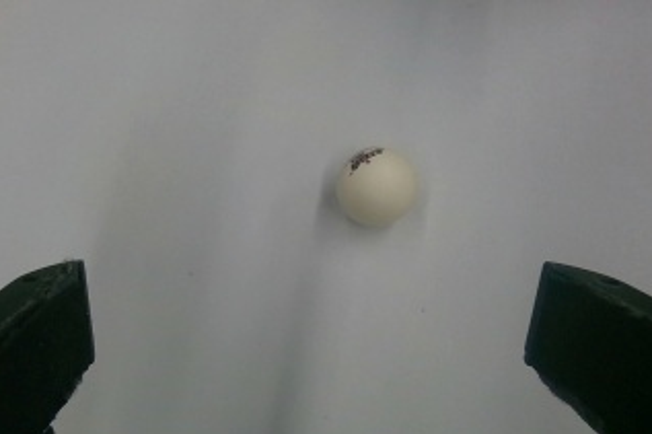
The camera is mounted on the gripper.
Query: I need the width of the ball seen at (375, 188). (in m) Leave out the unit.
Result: 0.037
